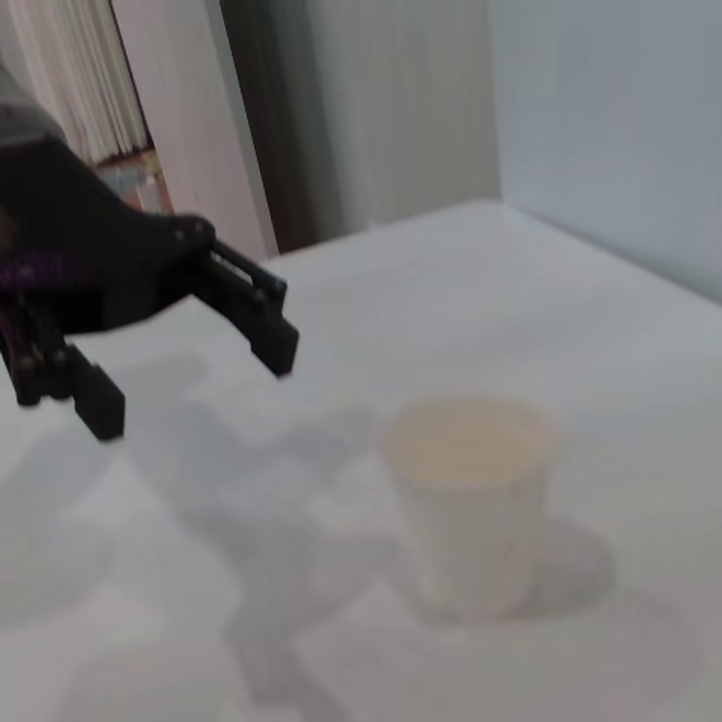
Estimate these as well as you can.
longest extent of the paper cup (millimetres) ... 96
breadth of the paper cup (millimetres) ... 62
